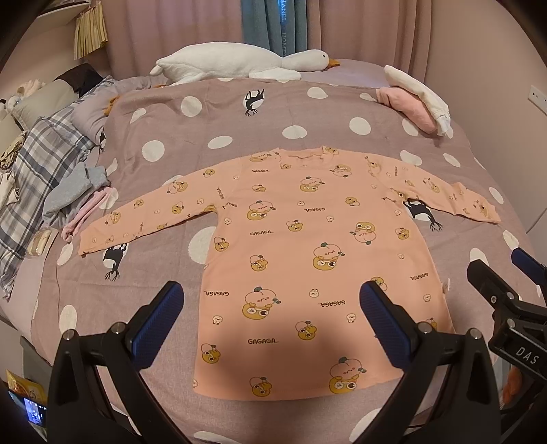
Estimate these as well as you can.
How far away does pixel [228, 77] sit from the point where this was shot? In this image, the depth of pixel [228, 77] is roughly 59.5 cm.
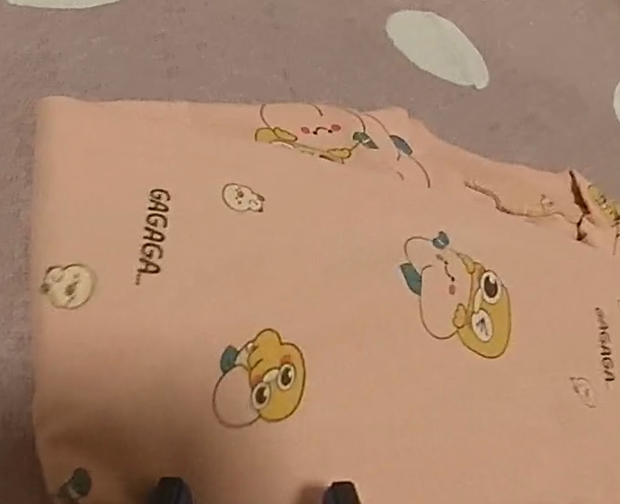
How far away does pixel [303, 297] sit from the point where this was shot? In this image, the depth of pixel [303, 297] is roughly 14.8 cm.
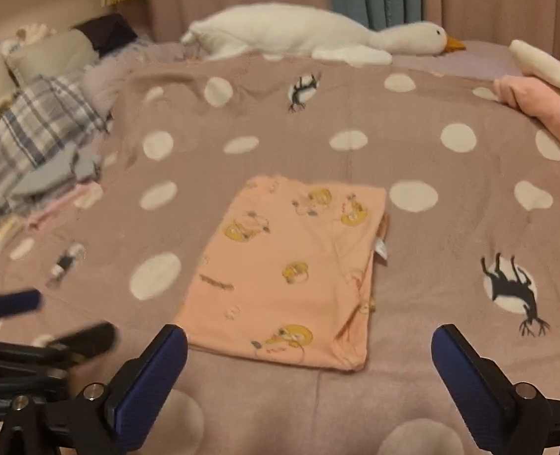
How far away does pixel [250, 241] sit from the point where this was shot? In this image, the depth of pixel [250, 241] is roughly 31.5 cm.
